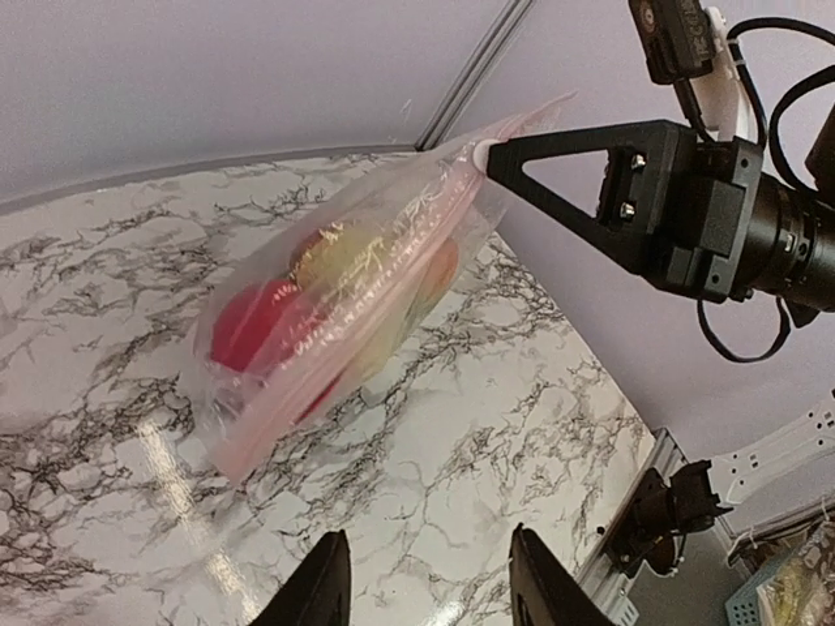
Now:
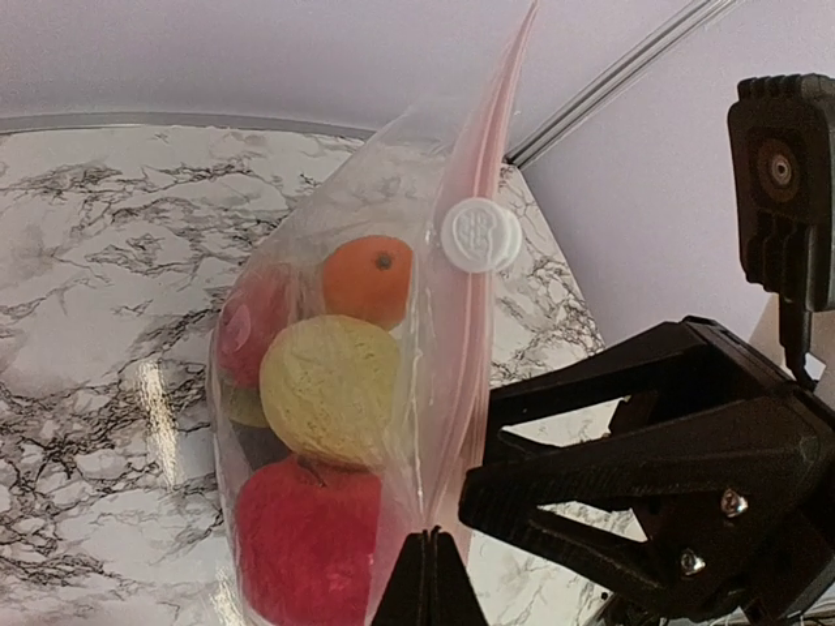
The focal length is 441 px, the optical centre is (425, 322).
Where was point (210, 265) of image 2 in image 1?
[147, 296]
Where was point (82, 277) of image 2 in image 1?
[42, 328]
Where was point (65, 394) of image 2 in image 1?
[43, 425]
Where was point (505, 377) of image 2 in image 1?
[442, 339]
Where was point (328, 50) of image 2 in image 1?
[213, 92]
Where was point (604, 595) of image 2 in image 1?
[600, 530]
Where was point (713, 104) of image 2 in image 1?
[587, 40]
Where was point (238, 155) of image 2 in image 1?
[157, 202]
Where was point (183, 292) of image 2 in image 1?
[127, 323]
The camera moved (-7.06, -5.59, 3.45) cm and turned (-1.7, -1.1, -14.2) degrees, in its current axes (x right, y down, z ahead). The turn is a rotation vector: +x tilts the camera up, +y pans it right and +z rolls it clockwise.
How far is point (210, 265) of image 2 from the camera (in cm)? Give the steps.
Same point in image 1: (147, 296)
Lens distortion: too large to triangulate
Depth: about 36.8 cm
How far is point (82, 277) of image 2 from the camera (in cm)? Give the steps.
Same point in image 1: (42, 328)
Lens distortion: too large to triangulate
Depth: about 28.9 cm
